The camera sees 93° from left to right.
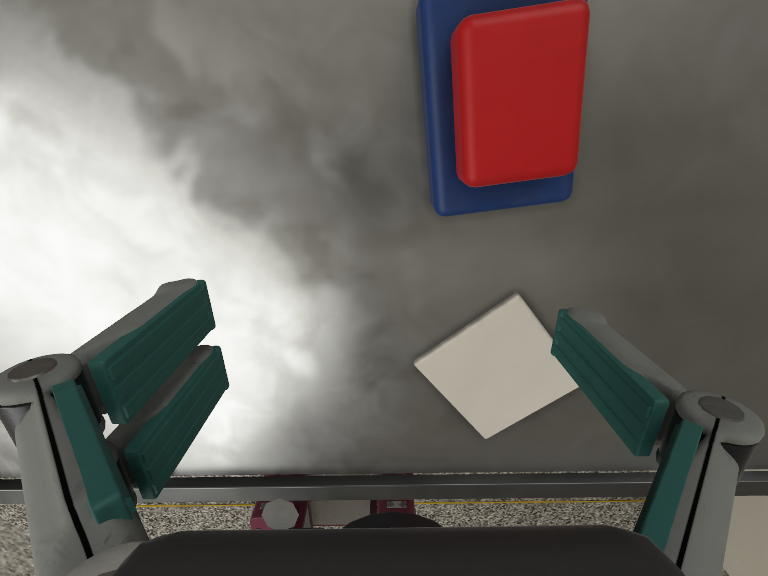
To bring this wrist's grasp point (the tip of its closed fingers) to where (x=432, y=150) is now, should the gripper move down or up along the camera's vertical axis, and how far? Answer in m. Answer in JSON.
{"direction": "up", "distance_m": 0.110}

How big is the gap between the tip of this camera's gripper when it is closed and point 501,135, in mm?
147

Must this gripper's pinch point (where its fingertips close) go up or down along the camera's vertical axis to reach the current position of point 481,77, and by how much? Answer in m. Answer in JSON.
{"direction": "up", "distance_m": 0.131}

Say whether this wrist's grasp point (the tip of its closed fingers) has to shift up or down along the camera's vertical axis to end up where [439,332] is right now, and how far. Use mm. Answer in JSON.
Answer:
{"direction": "down", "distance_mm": 27}

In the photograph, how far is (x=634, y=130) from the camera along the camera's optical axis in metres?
0.279

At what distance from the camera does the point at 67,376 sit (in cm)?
7.5

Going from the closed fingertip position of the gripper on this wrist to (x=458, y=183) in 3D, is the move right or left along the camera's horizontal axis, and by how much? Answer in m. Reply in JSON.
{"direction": "right", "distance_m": 0.051}

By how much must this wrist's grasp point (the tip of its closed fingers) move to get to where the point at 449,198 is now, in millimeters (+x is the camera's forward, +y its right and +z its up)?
(128, 46, 80)

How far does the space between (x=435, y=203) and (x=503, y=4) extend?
0.121 meters

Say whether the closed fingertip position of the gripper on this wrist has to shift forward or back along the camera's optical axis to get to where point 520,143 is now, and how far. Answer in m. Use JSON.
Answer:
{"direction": "forward", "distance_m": 0.081}

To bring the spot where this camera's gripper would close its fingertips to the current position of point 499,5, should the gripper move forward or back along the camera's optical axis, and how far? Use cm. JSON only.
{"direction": "forward", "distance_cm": 8.2}

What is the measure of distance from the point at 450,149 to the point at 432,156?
13 millimetres

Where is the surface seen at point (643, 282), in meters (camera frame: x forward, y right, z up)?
(0.330, 0.235, 0.005)

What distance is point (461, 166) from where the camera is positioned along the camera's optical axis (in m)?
0.226

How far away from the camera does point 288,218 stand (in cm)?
30.6

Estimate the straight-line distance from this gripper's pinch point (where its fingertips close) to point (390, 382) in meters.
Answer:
0.257

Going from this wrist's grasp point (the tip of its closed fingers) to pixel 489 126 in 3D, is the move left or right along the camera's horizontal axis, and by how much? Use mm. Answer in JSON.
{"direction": "right", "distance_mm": 60}

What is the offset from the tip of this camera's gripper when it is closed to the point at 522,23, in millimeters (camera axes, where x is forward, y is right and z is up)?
(57, 71, 153)

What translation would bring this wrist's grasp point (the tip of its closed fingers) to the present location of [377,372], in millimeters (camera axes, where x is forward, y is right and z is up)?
(238, -7, -70)

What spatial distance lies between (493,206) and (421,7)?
131 millimetres
